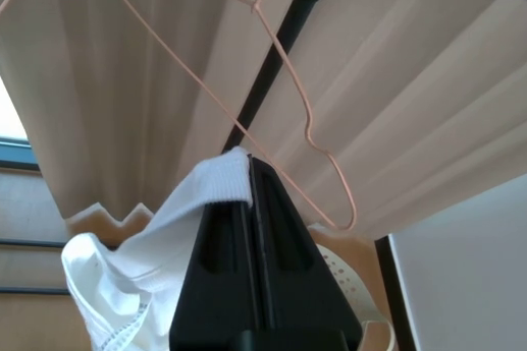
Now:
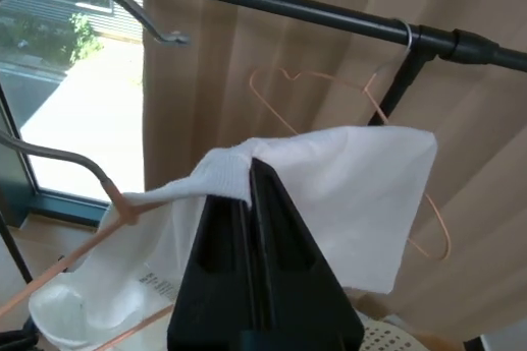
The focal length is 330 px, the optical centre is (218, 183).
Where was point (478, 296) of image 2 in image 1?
[390, 204]
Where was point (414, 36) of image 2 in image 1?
out of view
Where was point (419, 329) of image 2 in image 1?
[338, 234]
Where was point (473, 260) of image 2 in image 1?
[388, 176]
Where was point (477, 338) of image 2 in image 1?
[386, 236]
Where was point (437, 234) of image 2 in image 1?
[356, 155]
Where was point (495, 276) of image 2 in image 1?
[406, 187]
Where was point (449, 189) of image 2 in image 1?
[368, 112]
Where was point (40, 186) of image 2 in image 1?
out of view
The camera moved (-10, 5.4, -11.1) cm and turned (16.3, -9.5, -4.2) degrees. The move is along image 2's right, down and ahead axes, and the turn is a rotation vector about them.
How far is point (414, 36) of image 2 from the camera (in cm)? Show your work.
Match in image 1: out of view, so can't triangulate
Depth by eye ≈ 34.3 cm
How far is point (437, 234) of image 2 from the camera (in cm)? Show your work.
Match in image 1: (356, 155)
Lens distortion: small
Without the rotation = (356, 155) rotated by (-16.3, 9.5, 4.2) degrees = (428, 265)
Disparity in y = 265 − 234 = 31 px
Pixels from centre = 265 − 183 = 82 px
Depth = (focal length × move down − pixels from centre × move ahead) ÷ disparity = (330 × 5.4 − 82 × (-11.1)) ÷ 31 = (1782 − (-910.2)) ÷ 31 = 2692.2 ÷ 31 = 86.8 cm
